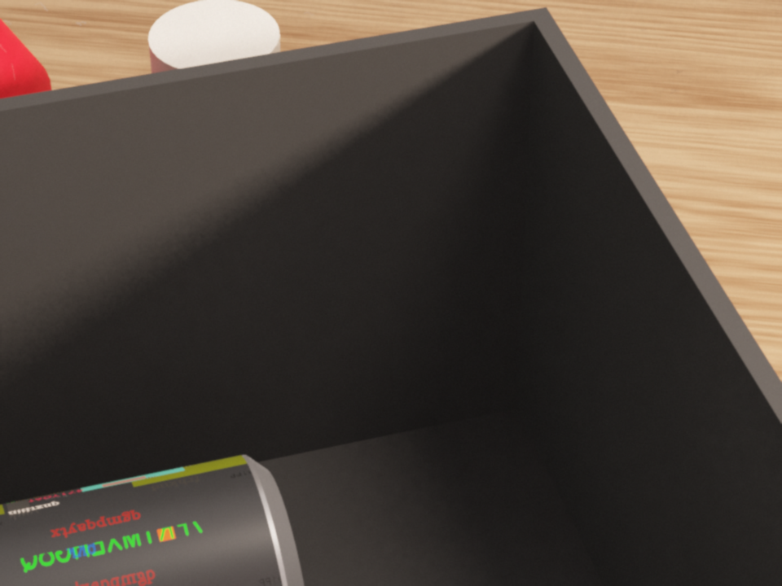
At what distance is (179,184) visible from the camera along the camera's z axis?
1.588ft

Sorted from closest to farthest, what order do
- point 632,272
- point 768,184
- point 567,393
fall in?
1. point 632,272
2. point 567,393
3. point 768,184

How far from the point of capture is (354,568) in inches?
20.40

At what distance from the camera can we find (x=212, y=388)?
0.525m

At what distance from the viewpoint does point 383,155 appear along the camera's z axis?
49.5 centimetres

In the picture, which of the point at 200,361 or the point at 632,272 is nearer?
the point at 632,272

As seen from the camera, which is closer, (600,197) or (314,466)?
(600,197)

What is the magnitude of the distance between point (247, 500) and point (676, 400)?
93 millimetres

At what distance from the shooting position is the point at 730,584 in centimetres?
42.8

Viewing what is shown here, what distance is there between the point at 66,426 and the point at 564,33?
245 millimetres

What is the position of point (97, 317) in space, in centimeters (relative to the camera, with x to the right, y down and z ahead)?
(-6.7, 0.5, 50.1)

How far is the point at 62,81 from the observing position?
675 millimetres

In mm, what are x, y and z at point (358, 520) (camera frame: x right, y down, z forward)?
(-8, 55, 530)

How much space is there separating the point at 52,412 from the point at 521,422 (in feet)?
0.390

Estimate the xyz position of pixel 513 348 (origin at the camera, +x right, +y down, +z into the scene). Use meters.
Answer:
(0.030, 0.014, 0.545)

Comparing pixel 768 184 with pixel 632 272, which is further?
pixel 768 184

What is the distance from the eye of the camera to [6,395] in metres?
0.508

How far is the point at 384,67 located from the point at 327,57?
1.4cm

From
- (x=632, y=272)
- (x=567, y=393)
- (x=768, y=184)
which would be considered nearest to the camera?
(x=632, y=272)

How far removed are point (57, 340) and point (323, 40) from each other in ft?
0.710

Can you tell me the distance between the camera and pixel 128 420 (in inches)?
20.63

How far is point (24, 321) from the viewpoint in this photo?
49.6cm

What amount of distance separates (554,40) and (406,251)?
0.067m
